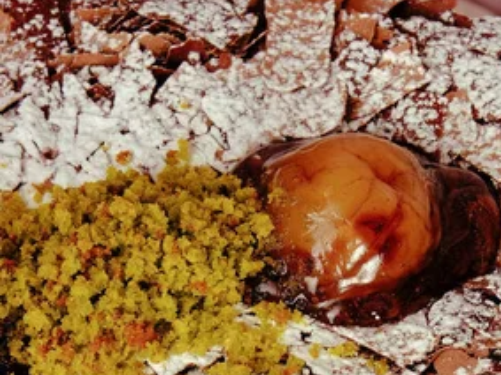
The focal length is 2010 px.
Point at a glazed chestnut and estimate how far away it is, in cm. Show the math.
Location: (374, 225)
Edge pixels: (245, 172), (496, 253)
Size in the image = √((496 - 245)² + (253 - 172)²) = 264 px
Real size ≈ 4.4 cm
Depth = focal length × real size / size in the image = 2010 × 4.4 / 264 = 33.5 cm
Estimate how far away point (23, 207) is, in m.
0.345
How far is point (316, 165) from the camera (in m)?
0.336
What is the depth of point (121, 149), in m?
0.358
